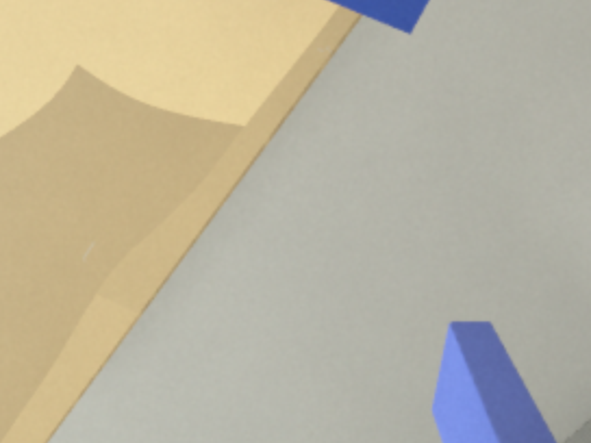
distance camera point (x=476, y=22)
I'd say 1.043m.

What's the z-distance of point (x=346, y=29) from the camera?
Approximately 0.234m.

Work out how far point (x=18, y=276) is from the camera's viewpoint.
The camera is 0.261m from point (x=18, y=276).

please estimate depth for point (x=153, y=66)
Maybe 0.231m.

